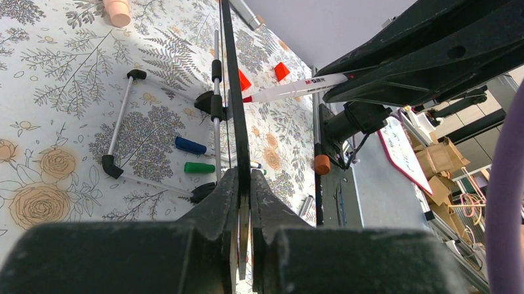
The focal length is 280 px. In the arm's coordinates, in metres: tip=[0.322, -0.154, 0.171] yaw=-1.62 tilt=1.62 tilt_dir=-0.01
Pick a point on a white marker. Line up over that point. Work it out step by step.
White marker: pixel (303, 87)
Going straight down, the gripper lands at: (128, 262)
Error right in the picture ≈ 0.019 m
Error up in the picture ≈ 0.058 m
Picture right, in the arm's axes = (cos(yaw), sin(yaw)) = (cos(-1.62), sin(-1.62)) = (-0.049, -0.999)
Picture up, in the arm's axes = (-sin(yaw), cos(yaw)) = (0.999, -0.049)
Move = error right × picture right + error up × picture up = 0.019 × (-0.049, -0.999) + 0.058 × (0.999, -0.049) = (0.057, -0.022) m
Target = tip + move = (0.322, -0.154) + (0.057, -0.022) = (0.379, -0.176) m
Length of the move = √(0.057² + (-0.022)²) = 0.061 m
Lined up before moving (within 0.02 m)? 0.061 ≥ 0.02, so no
